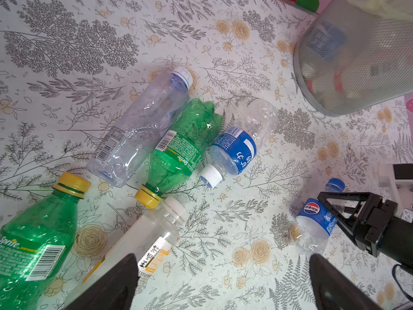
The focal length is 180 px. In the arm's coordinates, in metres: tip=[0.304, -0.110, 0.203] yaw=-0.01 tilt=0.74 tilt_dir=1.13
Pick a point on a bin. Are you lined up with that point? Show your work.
Bin: at (389, 52)
Where the gripper would land if lowered vertically: (181, 226)
Offset right in the image ≈ 0.297 m
Offset up in the image ≈ 0.247 m
Image right, in the arm's axes = (cos(yaw), sin(yaw)) = (cos(-0.01), sin(-0.01)) = (1.000, -0.010)
Image up, in the arm's axes = (-sin(yaw), cos(yaw)) = (0.010, 1.000)
Move = offset right × image right + offset up × image up = 0.297 × (1.000, -0.010) + 0.247 × (0.010, 1.000) = (0.299, 0.244) m
Goal = tip + move = (0.304, -0.110) + (0.299, 0.244) = (0.603, 0.134) m
Length of the move = √(0.299² + 0.244²) = 0.386 m
Lined up (within 0.02 m)? 0.386 ≥ 0.02, so no
